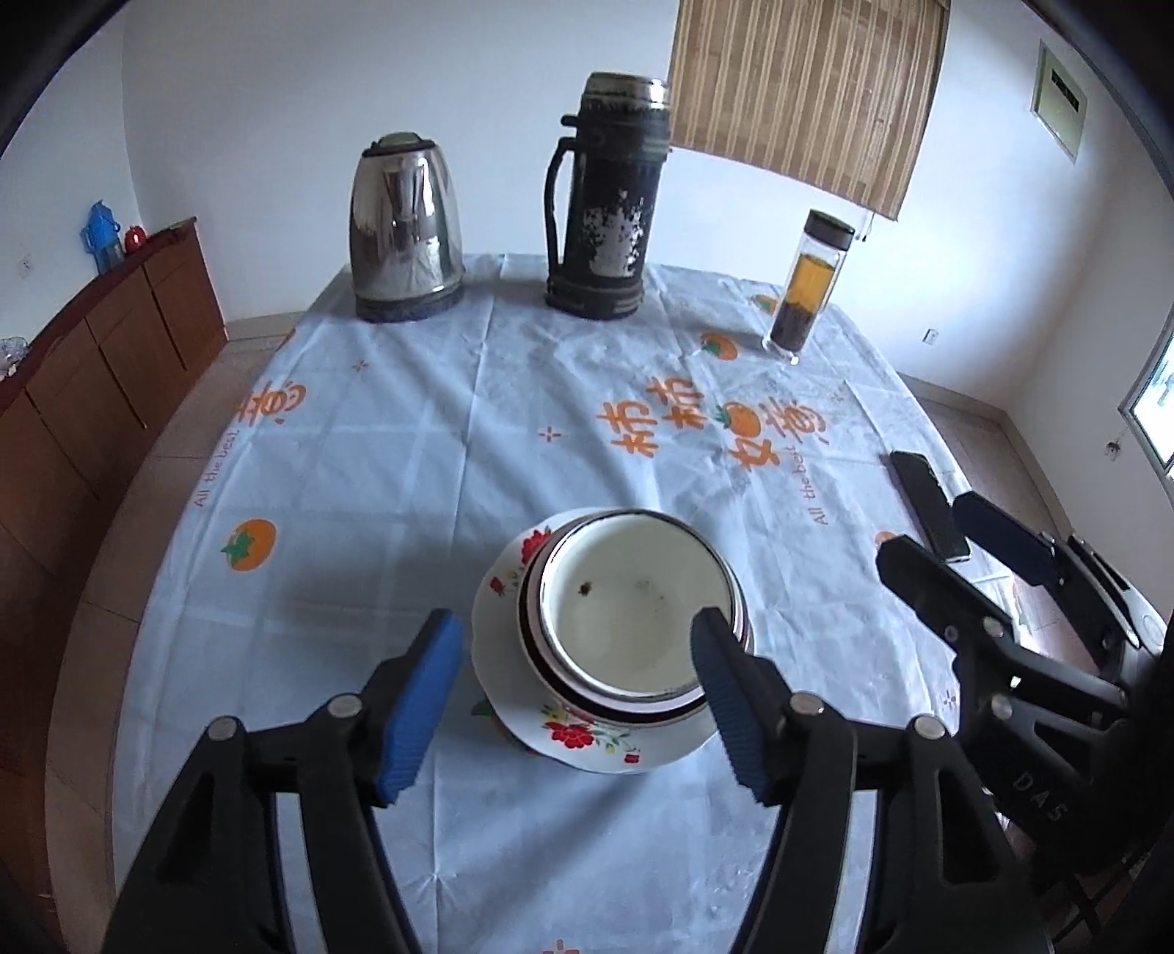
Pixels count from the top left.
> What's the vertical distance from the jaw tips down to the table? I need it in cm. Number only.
16.7
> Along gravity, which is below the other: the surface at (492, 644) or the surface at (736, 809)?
surface at (736, 809)
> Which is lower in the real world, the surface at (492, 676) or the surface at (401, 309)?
surface at (401, 309)
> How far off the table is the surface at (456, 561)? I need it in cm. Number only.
0.0
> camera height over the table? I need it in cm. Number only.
29.2
